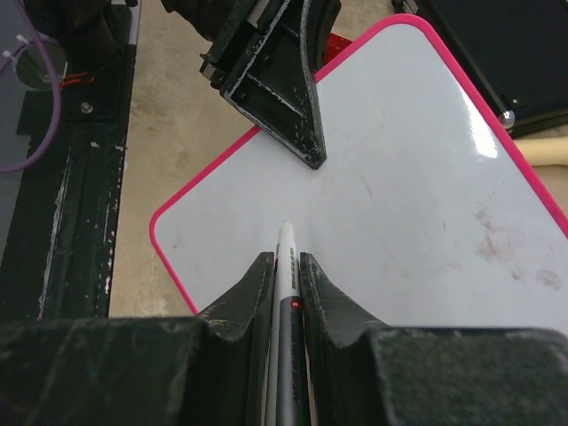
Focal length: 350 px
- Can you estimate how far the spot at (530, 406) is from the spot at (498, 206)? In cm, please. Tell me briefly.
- Somewhere around 22.0 cm.
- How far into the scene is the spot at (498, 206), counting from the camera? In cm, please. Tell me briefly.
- About 21.8 cm.
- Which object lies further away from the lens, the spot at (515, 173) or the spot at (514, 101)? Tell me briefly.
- the spot at (514, 101)
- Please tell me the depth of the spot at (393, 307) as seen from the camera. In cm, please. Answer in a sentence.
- The depth is 24.0 cm.
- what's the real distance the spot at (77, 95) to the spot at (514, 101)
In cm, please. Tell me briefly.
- Somewhere around 53.5 cm.
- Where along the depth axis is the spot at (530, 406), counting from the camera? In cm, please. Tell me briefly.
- Looks like 2.9 cm.
